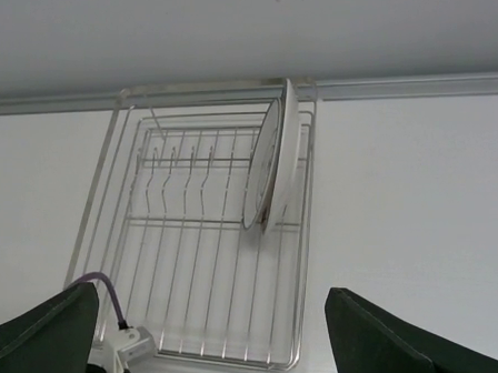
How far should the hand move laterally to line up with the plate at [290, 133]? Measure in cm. Close to 9.2 centimetres to the right.
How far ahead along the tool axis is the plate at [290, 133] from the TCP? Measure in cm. Looks like 33.6 centimetres.
